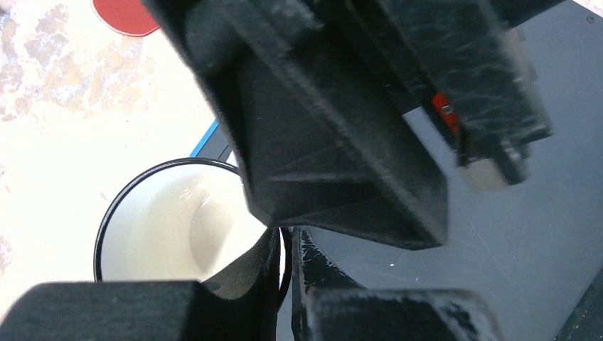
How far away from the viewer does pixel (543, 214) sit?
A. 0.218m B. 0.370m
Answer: A
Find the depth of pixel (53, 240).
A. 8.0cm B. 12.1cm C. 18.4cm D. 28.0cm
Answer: D
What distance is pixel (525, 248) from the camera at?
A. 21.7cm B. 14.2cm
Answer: A
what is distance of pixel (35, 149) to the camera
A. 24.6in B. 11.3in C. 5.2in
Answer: B
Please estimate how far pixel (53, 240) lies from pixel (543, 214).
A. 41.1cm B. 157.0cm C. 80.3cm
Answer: A
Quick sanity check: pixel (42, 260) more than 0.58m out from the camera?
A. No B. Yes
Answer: A
